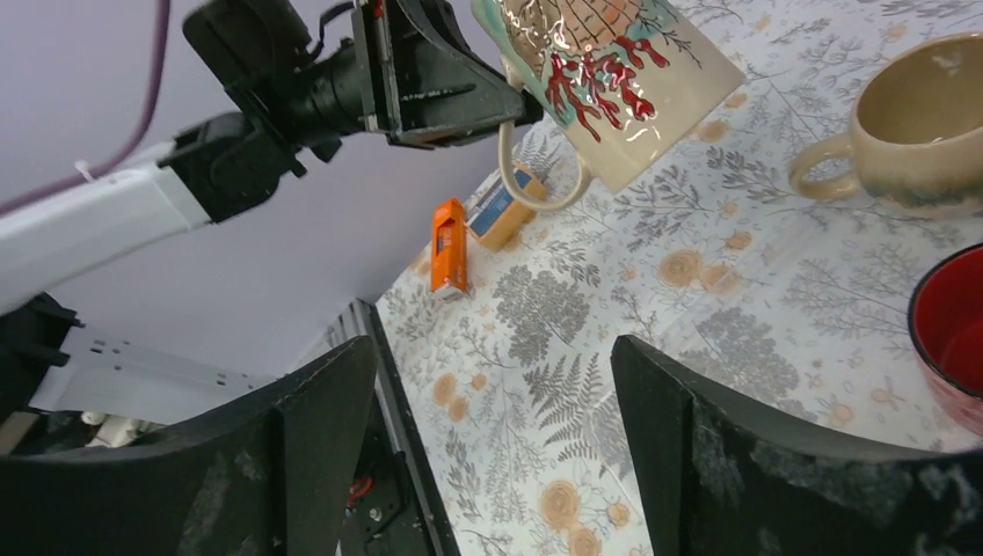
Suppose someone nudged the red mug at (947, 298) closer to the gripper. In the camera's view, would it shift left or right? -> left
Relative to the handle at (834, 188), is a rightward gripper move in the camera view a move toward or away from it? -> toward
